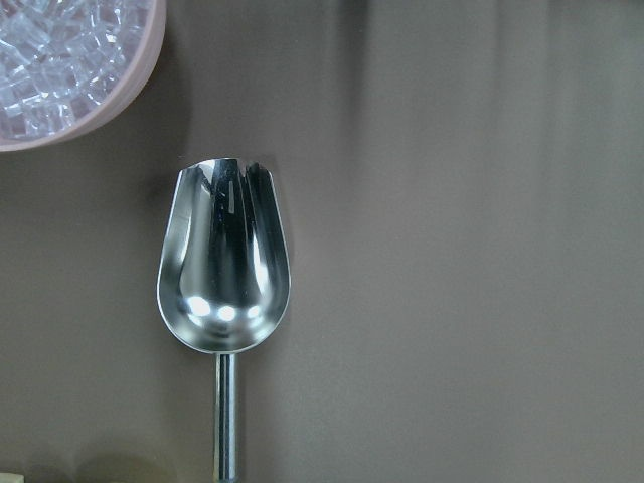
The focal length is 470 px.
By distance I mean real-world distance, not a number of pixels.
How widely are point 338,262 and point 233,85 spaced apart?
6.38 inches

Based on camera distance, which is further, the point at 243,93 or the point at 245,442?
the point at 245,442

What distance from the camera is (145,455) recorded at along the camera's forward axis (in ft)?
1.28

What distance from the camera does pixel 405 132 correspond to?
1.203 ft

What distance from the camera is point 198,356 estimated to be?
384 millimetres

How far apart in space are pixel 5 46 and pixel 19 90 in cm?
3.3

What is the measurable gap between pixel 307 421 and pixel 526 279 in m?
0.21

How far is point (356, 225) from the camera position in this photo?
14.70 inches

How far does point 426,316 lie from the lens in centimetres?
38.0

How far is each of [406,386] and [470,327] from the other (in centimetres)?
7.2

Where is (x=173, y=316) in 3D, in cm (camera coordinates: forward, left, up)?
(33.6, 10.8, -5.5)

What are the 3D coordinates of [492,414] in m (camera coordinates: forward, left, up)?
(0.387, -0.141, -0.145)

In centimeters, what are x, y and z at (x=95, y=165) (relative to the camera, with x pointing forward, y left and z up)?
(36.9, 18.1, 5.9)

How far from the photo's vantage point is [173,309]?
337 mm

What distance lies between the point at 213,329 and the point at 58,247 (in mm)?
151

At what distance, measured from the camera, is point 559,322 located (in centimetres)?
38.0

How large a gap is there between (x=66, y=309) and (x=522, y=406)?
384 millimetres

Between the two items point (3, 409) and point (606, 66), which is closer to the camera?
point (606, 66)

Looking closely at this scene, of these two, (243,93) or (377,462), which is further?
(377,462)

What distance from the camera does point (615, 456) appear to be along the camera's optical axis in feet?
1.28

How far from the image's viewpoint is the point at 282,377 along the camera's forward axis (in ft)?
1.26
